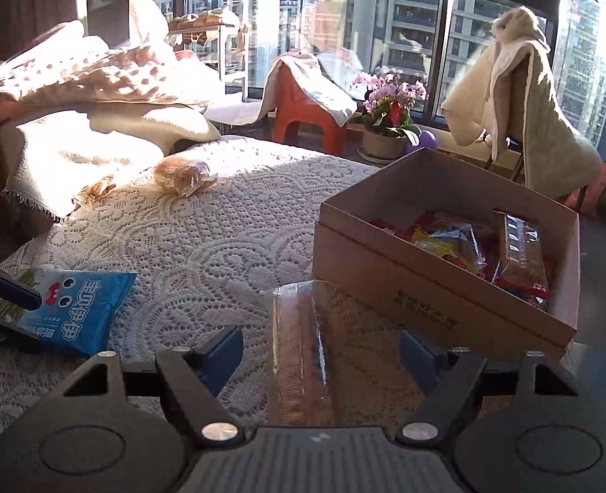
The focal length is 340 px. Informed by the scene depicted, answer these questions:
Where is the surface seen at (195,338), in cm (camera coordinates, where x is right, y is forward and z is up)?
(-7.6, 22.6, -6.4)

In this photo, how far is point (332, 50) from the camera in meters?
2.228

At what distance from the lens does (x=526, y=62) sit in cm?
98.2

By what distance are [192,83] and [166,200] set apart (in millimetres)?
187

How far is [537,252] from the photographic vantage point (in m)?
0.253

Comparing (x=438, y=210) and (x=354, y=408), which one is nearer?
(x=354, y=408)

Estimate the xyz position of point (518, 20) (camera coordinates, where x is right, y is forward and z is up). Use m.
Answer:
(0.901, 0.991, 0.976)

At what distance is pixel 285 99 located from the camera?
1712 mm

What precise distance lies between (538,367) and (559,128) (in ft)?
5.022

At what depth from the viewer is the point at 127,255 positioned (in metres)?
0.295

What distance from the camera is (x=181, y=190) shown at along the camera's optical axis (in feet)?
1.194

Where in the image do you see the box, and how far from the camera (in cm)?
(475, 245), 29.4 cm

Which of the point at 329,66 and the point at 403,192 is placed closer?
the point at 403,192

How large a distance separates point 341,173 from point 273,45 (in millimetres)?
2437

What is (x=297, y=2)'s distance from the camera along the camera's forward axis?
2136 mm

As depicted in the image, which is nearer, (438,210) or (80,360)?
(80,360)

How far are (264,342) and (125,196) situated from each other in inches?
10.92

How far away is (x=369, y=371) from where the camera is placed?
210mm
